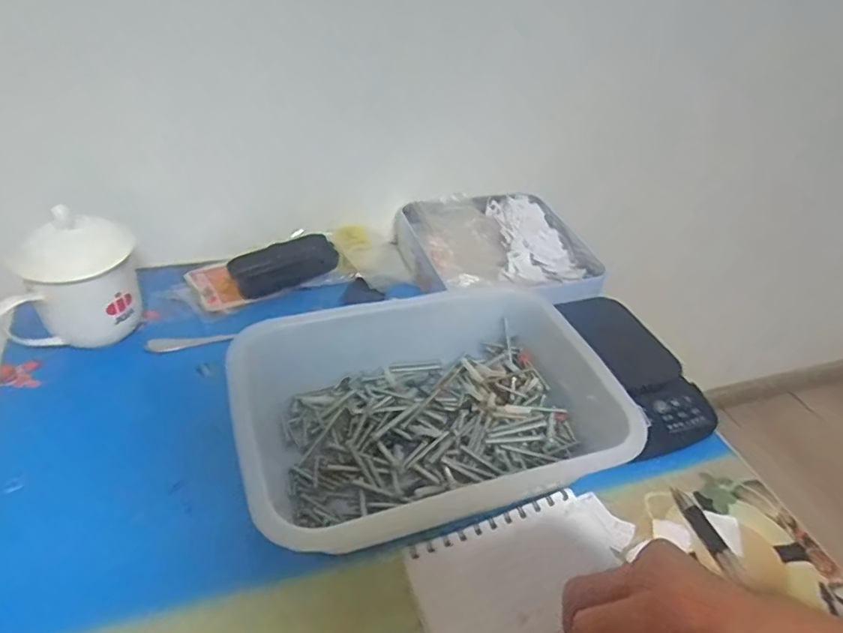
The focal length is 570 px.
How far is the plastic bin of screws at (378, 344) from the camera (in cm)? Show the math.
Opposite edges: (244, 495), (645, 415)
True size ~ 33.0 cm
Size in pixels = sqrt((645 - 244)**2 + (495 - 415)**2) = 409 px
Distance from the camera = focal length * true size / size in pixels = 570 * 33.0 / 409 = 46.0 cm
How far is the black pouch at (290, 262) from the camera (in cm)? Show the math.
Opposite edges: (234, 281), (334, 247)
True size ~ 11.3 cm
Size in pixels = sqrt((334 - 234)**2 + (281 - 247)**2) = 106 px
Distance from the camera = focal length * true size / size in pixels = 570 * 11.3 / 106 = 60.8 cm
